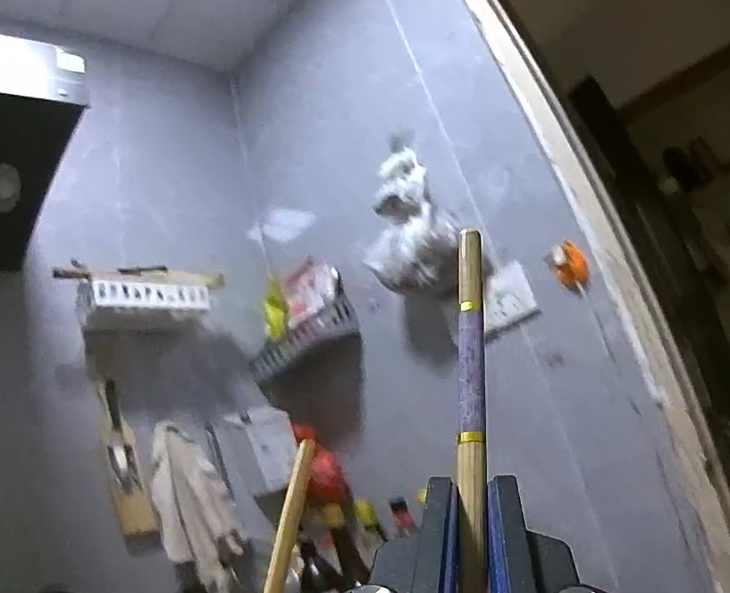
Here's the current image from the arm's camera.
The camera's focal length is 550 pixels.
point (214, 431) depth estimate (m) ... 1.1
spatial distance point (686, 285) to point (175, 78) (m) ... 1.6
camera-to-point (274, 187) distance (m) ... 1.4
point (597, 104) compared to point (686, 285), nearer ... point (686, 285)
